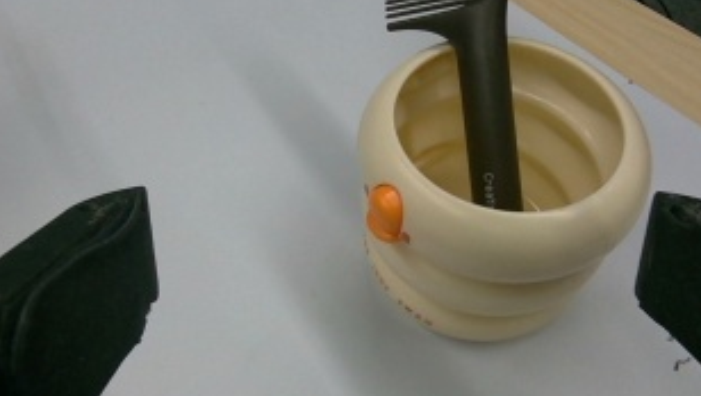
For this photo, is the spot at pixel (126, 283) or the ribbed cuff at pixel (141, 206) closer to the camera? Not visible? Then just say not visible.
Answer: not visible
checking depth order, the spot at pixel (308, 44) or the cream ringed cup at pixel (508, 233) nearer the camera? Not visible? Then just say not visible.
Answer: the cream ringed cup at pixel (508, 233)
